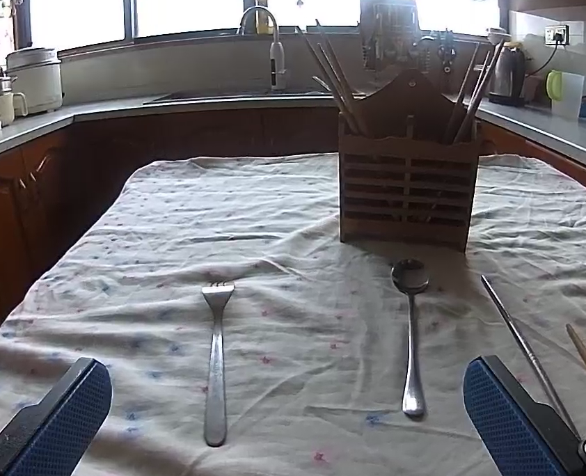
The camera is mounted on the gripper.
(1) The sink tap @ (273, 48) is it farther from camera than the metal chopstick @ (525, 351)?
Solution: Yes
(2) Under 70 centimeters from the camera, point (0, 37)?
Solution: No
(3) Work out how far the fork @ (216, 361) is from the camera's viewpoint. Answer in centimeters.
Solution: It's roughly 29.0 centimeters from the lens.
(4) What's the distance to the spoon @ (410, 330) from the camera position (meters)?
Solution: Depth: 0.318 meters.
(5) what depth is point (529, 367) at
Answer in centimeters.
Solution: I'd say 26.7 centimeters.
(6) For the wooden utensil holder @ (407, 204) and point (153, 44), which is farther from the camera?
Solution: The farther one is point (153, 44).
